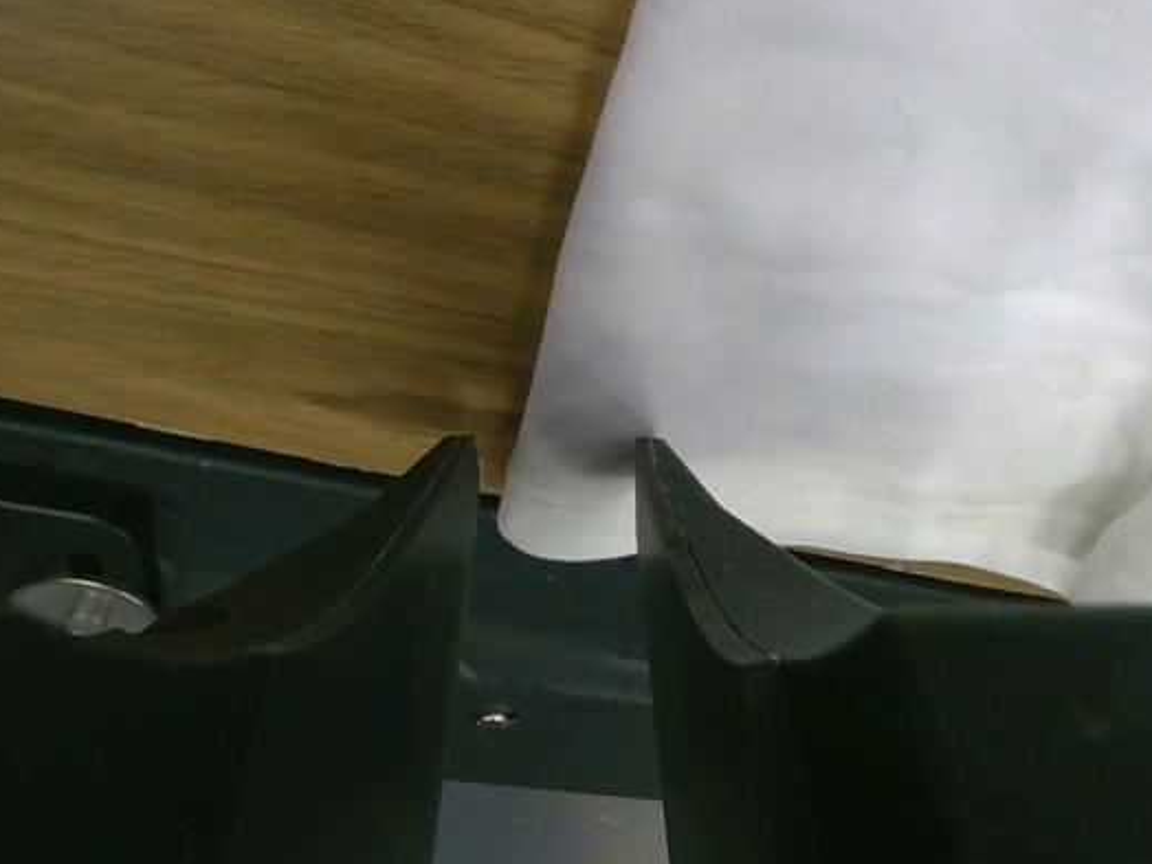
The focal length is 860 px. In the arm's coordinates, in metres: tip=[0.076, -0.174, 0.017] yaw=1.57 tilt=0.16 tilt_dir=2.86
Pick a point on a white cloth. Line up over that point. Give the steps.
White cloth: pixel (926, 242)
Spot straight below the gripper: (551, 444)
Offset right in the image ≈ 0.056 m
Offset up in the image ≈ 0.042 m
Image right, in the arm's axes = (cos(yaw), sin(yaw)) = (cos(1.57), sin(1.57)) = (0.001, 1.000)
Image up, in the arm's axes = (-sin(yaw), cos(yaw)) = (-1.000, 0.001)
Move = offset right × image right + offset up × image up = 0.056 × (0.001, 1.000) + 0.042 × (-1.000, 0.001) = (-0.042, 0.056) m
New position = tip + move = (0.076, -0.174) + (-0.042, 0.056) = (0.034, -0.118) m
Distance to move = √((-0.042)² + 0.056²) = 0.070 m
Lined up before the move (within 0.02 m)? 0.070 ≥ 0.02, so no
